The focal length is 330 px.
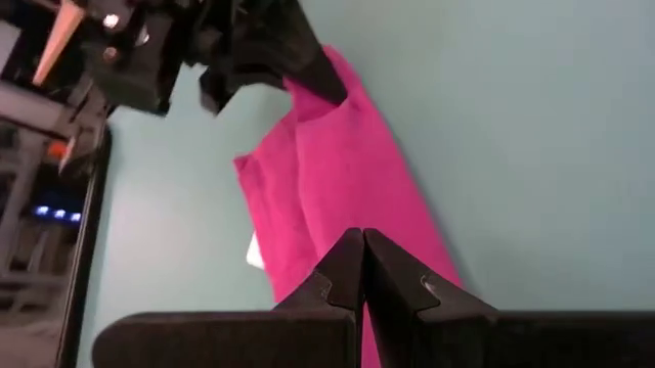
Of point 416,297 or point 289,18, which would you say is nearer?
point 416,297

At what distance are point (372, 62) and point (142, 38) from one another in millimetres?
156

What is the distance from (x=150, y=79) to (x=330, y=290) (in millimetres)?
176

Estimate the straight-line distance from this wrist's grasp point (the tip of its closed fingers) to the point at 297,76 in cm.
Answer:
14.2

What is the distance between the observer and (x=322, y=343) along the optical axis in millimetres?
36

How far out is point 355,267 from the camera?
0.077 m

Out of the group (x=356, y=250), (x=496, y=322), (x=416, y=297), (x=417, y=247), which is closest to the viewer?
(x=496, y=322)

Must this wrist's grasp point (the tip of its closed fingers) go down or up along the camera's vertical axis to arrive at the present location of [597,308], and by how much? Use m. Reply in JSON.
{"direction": "down", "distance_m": 0.027}

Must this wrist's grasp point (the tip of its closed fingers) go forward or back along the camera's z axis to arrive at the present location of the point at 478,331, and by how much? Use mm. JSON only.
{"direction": "back", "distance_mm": 72}

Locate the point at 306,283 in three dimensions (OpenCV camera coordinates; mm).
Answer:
(-5, 20, 69)

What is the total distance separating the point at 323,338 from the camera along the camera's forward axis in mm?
36

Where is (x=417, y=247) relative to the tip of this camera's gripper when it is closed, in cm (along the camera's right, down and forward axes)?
(3.5, 1.3, 6.3)

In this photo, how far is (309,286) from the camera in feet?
0.221

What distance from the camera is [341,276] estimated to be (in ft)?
0.234

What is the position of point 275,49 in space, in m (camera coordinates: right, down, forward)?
(-0.035, -0.087, 0.210)

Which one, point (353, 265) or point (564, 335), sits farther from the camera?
point (353, 265)

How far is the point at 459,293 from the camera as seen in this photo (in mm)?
64

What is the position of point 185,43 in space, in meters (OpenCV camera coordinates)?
(-0.089, -0.088, 0.202)

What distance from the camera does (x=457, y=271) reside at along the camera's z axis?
0.531 ft

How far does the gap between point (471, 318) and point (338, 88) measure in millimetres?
207

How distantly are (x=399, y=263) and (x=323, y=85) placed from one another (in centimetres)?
17.0

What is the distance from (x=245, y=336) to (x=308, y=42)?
20.4cm

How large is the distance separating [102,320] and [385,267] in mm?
437

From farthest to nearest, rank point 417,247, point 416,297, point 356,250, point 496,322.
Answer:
1. point 417,247
2. point 356,250
3. point 416,297
4. point 496,322

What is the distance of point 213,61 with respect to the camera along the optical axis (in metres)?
0.223

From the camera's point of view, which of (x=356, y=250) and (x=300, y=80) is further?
(x=300, y=80)

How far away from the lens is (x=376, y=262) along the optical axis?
0.271ft
